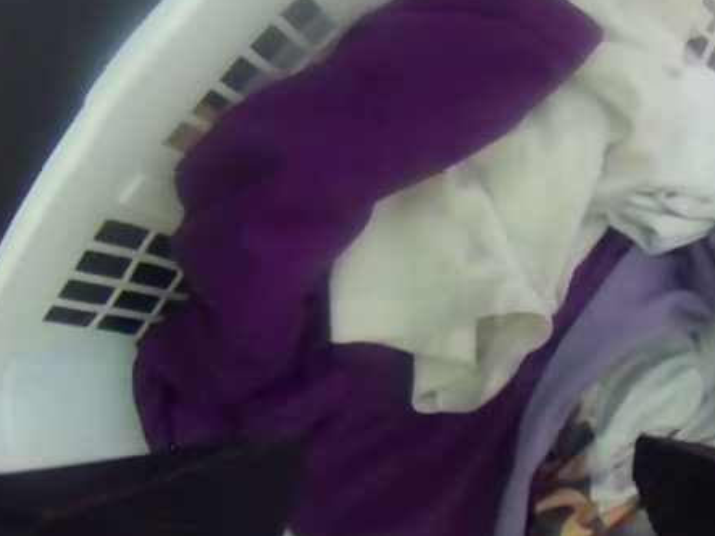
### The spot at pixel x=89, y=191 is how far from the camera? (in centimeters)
The depth is 24.7 cm.

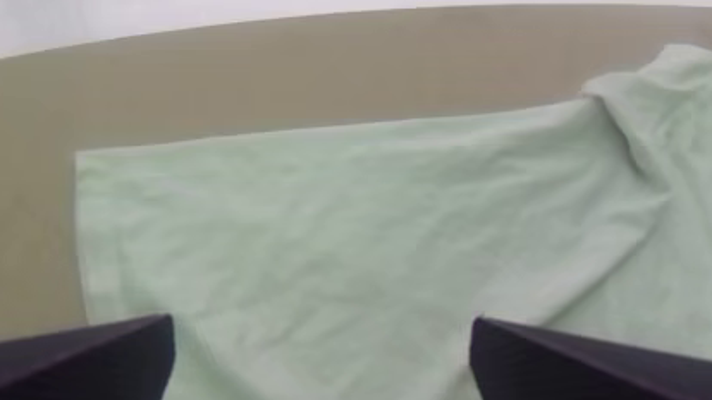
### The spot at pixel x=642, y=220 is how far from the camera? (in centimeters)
The depth is 41.7 cm.

